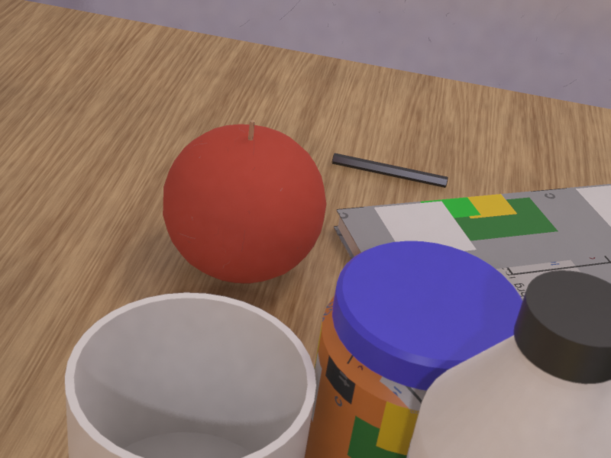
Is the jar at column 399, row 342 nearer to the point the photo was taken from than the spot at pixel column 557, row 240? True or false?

True

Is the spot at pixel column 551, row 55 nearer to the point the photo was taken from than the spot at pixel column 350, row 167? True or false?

False

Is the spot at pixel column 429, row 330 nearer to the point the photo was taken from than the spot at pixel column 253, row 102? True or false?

True

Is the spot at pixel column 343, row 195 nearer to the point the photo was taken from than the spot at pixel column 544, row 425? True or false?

False

